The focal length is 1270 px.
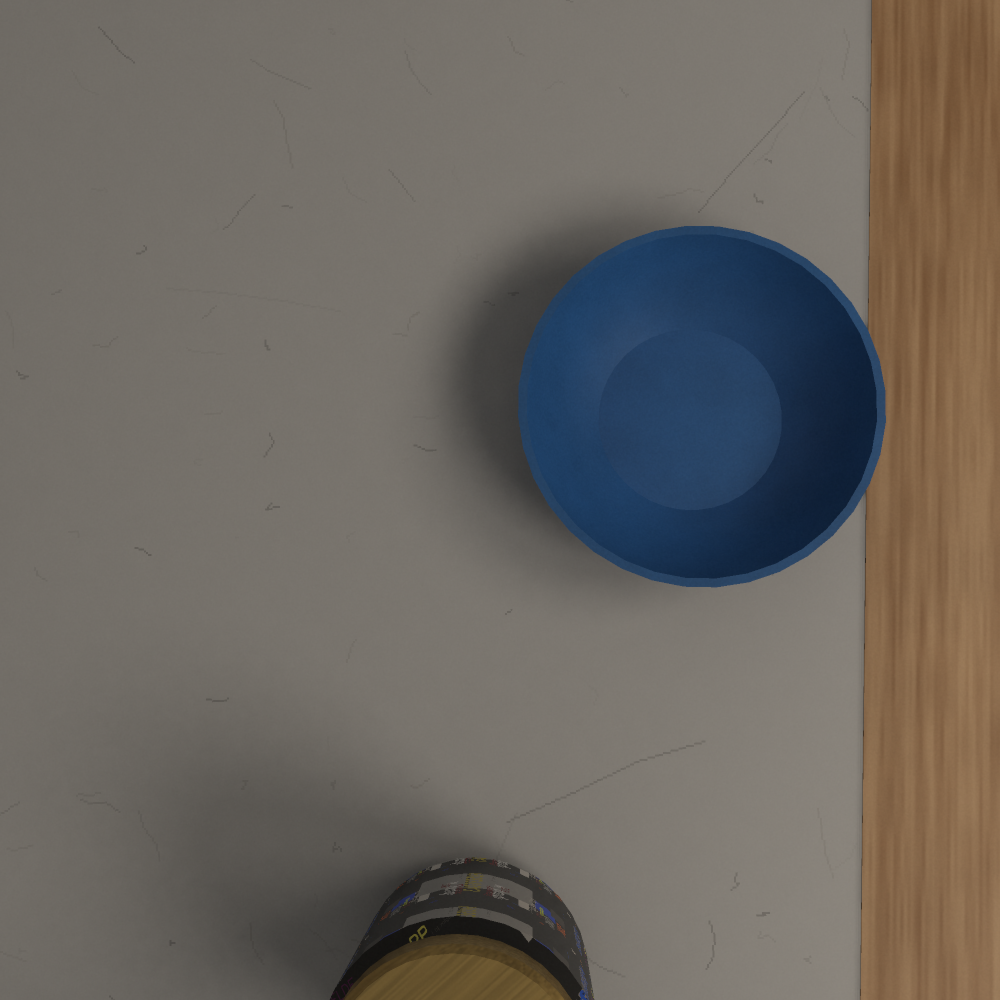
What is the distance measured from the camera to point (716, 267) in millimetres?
448

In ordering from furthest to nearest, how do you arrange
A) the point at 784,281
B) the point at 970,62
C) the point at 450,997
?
the point at 970,62
the point at 784,281
the point at 450,997

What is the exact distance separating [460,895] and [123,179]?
29.0cm

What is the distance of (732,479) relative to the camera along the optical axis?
45.8cm

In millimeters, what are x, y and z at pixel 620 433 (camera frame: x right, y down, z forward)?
(44, -24, 460)

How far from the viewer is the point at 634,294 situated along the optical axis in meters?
0.453

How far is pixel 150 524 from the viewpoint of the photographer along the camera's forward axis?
1.527ft

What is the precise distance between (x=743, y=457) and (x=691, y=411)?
0.025 metres

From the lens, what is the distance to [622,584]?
1.505 feet

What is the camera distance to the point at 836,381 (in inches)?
17.51

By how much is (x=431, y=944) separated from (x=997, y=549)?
0.252 m

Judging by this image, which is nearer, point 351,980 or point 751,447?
point 351,980

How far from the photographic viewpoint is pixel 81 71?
48.4 cm

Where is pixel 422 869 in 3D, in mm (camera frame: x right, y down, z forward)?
(-27, 131, 450)

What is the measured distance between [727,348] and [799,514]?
68 mm

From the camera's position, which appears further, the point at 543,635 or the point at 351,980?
the point at 543,635

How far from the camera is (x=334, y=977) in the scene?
44.7 cm

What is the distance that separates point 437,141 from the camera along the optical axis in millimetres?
478

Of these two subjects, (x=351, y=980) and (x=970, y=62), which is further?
(x=970, y=62)

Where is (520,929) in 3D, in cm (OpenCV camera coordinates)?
(0.6, 11.9, 35.2)

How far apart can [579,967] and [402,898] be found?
6.4 cm

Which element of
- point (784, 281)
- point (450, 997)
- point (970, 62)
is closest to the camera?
point (450, 997)

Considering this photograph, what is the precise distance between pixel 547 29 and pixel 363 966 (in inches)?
13.34
